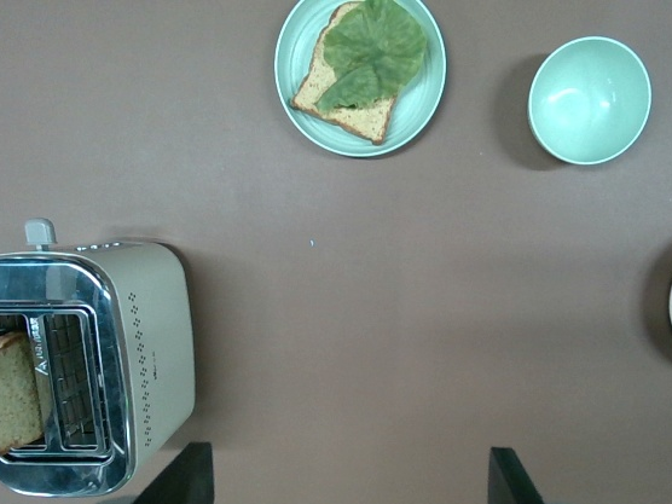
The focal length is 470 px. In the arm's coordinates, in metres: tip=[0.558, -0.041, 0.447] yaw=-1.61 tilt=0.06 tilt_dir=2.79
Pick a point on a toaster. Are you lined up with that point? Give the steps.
Toaster: at (102, 308)
Going straight down, the gripper lands at: (379, 294)
Gap right in the image ≈ -0.257 m
Gap up in the image ≈ 0.016 m (measured in the arm's xy plane; from this camera angle, the point appears below the landing spot)
Image right, in the arm's axes = (cos(yaw), sin(yaw)) = (cos(-1.61), sin(-1.61)) = (-0.039, -0.999)
Image up, in the arm's axes = (-sin(yaw), cos(yaw)) = (0.999, -0.039)
Move = gap right × image right + gap up × image up = -0.257 × (-0.039, -0.999) + 0.016 × (0.999, -0.039) = (0.026, 0.256) m
New position = tip + move = (0.558, -0.041) + (0.026, 0.256) = (0.584, 0.215) m
Distance to move = √(0.026² + 0.256²) = 0.257 m
Lined up (within 0.02 m)? 0.257 ≥ 0.02, so no
